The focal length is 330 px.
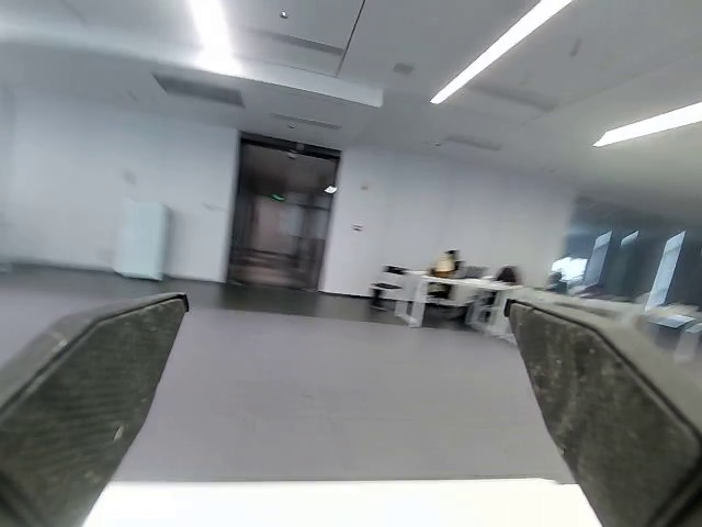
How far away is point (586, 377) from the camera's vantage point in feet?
0.214

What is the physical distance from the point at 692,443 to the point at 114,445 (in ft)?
0.321

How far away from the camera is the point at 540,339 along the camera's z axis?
0.263ft

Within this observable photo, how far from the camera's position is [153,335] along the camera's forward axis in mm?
82

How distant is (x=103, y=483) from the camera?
66 mm

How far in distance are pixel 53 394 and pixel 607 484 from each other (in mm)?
93

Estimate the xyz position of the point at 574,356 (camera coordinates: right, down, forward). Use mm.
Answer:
(46, 15, 68)

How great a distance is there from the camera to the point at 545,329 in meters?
0.078

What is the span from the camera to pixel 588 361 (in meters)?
0.064

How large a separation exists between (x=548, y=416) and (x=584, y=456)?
0.012m

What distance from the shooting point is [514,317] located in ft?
0.301

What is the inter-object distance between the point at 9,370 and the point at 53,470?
17mm

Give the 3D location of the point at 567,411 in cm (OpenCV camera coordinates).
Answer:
(4.6, 2.7, 7.1)

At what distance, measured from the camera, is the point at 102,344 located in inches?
2.47

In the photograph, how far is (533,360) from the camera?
8.3cm

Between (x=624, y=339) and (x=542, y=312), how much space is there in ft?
0.065

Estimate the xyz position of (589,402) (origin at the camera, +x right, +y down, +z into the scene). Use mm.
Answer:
(46, 23, 64)

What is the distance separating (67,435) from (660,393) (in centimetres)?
9.1
